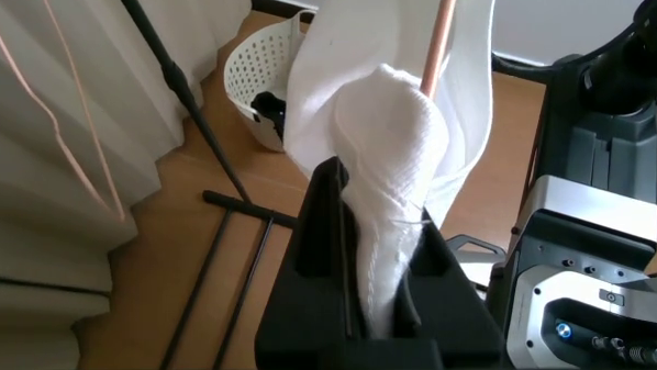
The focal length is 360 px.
how far apart point x=616, y=52 and point x=19, y=208
I need it in mm.
Answer:
Around 1163 millimeters.
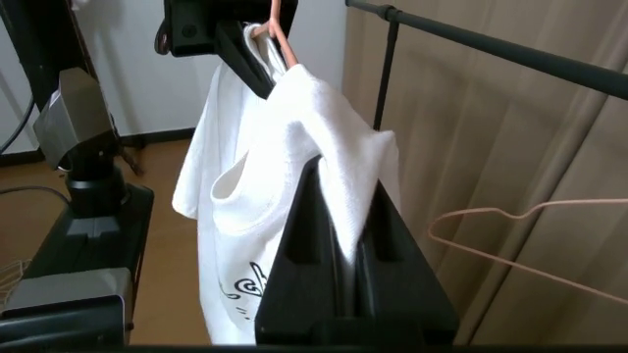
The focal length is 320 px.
how far apart point x=72, y=262 and point x=360, y=86
I need it in mm.
Answer:
Around 1415 millimeters.
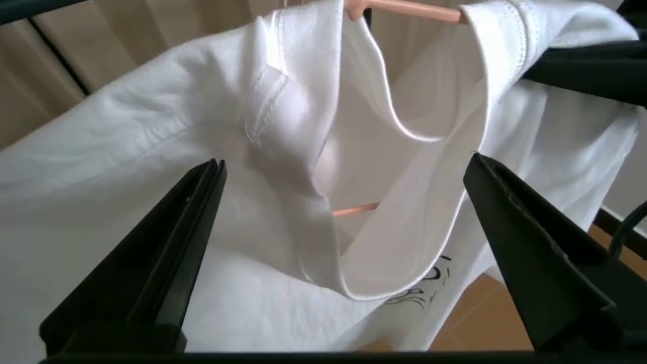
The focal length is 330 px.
how far apart point x=185, y=25 and point x=30, y=88
I need it in mm.
Answer:
Around 335 millimeters.
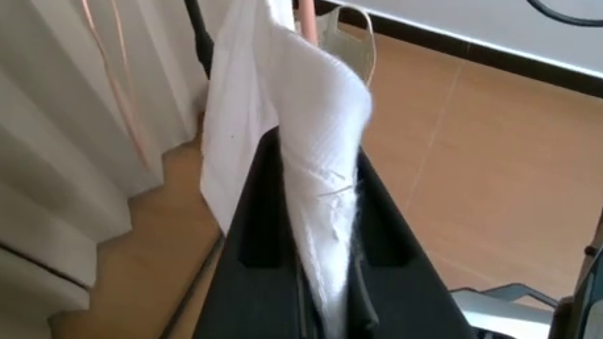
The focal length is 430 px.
how far apart point x=28, y=192 and point x=191, y=267
I need it in mm.
Answer:
Around 539 millimeters.
